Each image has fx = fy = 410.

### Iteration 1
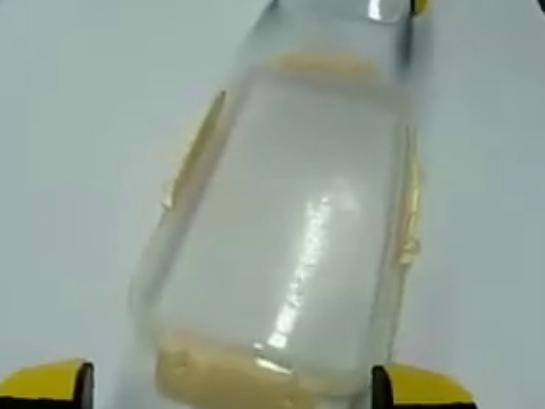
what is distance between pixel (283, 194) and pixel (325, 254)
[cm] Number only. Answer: 3.6
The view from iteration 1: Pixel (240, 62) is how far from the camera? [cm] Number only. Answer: 25.1

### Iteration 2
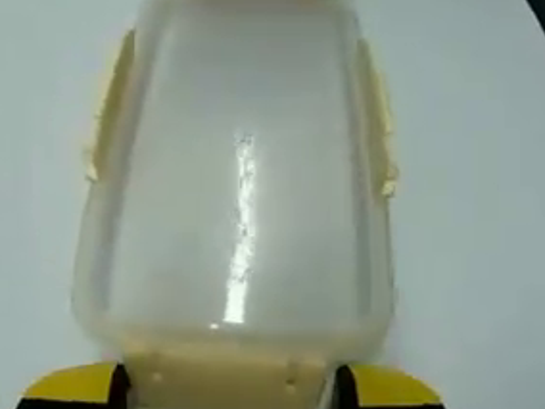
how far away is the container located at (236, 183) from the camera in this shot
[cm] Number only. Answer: 15.1
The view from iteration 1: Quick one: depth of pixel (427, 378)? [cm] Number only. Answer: 10.1
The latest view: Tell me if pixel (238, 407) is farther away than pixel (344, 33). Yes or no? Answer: no
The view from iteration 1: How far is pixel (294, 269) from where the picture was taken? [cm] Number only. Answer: 17.5
